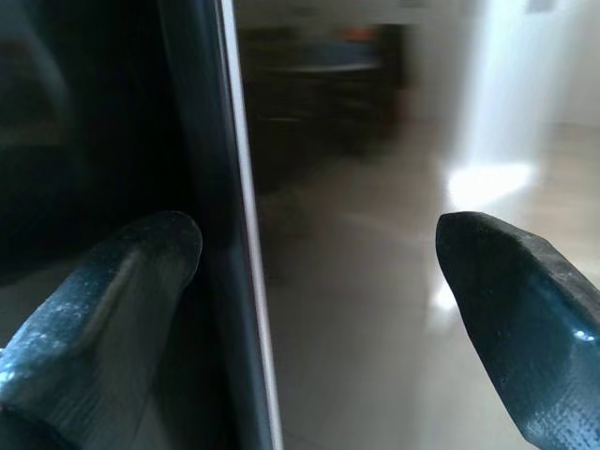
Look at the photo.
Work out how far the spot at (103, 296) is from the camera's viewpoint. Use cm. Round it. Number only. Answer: 6
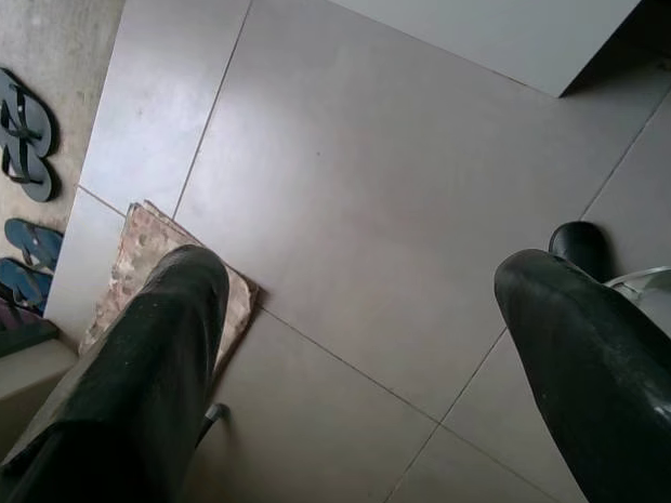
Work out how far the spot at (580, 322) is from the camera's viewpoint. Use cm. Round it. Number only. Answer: 7
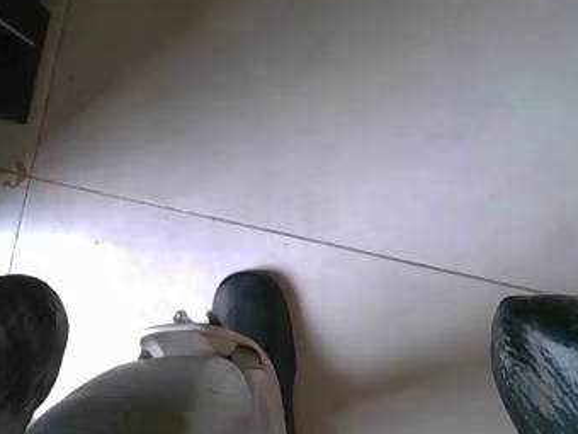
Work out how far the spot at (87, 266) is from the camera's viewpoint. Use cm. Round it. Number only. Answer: 65
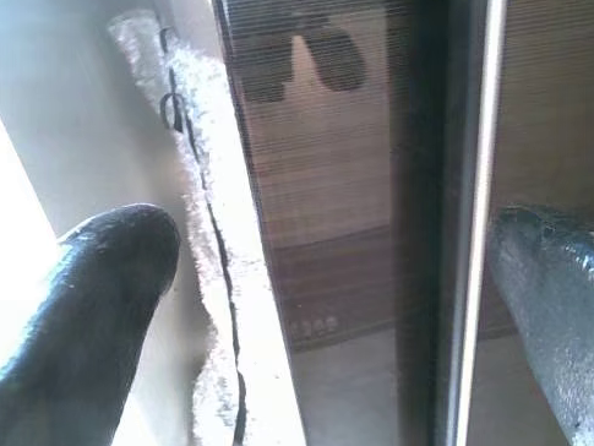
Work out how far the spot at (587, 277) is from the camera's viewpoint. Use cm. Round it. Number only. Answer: 7
